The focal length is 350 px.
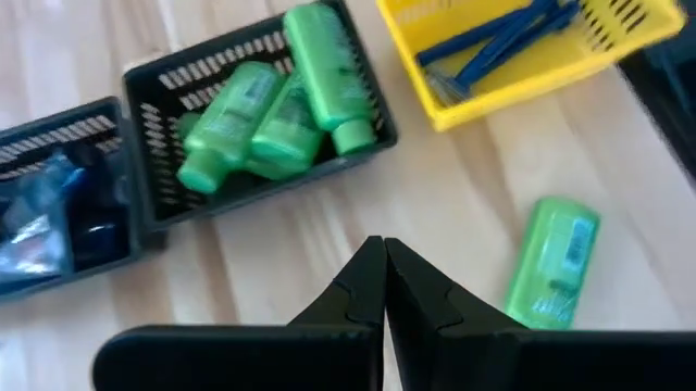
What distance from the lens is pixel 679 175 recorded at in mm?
242

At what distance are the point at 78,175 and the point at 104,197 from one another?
2.1cm

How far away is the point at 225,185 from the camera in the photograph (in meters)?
0.237

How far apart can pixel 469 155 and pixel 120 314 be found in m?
0.280

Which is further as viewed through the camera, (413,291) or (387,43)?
(387,43)

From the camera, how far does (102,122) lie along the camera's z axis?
244 mm

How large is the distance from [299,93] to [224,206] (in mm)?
87

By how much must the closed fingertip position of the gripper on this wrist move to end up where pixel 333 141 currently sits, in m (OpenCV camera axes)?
(-0.021, -0.057, 0.125)

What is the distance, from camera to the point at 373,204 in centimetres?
25.5

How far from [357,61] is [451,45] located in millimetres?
91

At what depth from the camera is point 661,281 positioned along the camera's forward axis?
22.8cm

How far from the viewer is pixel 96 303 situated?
0.258 m

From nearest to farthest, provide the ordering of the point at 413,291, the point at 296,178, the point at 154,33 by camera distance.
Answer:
the point at 413,291
the point at 296,178
the point at 154,33

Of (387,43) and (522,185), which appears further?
(387,43)

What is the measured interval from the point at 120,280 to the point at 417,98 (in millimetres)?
263

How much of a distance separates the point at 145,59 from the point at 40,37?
0.109m

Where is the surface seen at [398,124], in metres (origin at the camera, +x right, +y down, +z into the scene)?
(0.037, -0.057, 0.268)

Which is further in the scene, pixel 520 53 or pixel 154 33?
pixel 154 33

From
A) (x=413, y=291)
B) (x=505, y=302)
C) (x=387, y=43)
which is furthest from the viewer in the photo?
(x=387, y=43)

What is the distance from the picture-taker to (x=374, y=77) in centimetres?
21.8

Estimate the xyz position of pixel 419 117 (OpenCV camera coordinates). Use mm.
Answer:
(52, -62, 267)

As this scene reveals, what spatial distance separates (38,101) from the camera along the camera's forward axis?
0.304 metres

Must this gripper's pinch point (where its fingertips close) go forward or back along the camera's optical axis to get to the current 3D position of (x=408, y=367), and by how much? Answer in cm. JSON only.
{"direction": "back", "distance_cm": 3.2}

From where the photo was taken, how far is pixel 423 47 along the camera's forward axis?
27.9 cm

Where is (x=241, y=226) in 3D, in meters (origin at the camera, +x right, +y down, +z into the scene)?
(-0.080, 0.020, 0.261)

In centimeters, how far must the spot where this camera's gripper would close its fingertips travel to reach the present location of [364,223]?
14.3

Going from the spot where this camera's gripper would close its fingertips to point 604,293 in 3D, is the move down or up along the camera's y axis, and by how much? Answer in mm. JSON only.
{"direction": "down", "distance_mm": 43}
